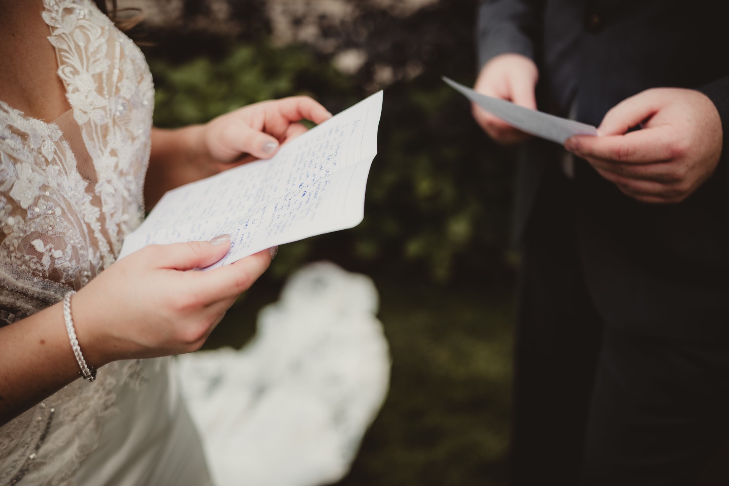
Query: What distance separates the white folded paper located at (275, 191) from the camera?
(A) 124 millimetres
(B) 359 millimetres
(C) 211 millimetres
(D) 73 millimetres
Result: (B) 359 millimetres
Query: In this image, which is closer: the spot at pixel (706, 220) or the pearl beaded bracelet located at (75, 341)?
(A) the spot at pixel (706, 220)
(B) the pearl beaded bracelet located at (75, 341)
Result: (B) the pearl beaded bracelet located at (75, 341)
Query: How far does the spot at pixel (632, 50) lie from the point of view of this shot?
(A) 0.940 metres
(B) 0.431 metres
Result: (B) 0.431 metres
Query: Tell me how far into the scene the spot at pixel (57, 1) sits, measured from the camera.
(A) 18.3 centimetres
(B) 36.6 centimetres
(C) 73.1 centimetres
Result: (B) 36.6 centimetres
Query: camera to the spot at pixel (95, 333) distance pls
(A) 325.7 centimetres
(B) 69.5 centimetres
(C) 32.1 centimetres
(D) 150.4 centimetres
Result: (C) 32.1 centimetres
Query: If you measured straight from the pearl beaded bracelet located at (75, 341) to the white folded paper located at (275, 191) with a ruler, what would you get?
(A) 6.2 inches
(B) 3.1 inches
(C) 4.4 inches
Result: (A) 6.2 inches
